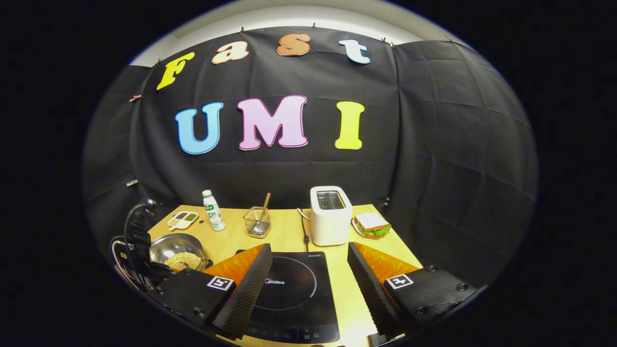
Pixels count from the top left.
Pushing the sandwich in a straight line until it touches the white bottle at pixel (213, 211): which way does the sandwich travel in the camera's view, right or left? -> left
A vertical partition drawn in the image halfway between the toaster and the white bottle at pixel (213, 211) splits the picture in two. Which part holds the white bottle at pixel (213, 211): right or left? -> left
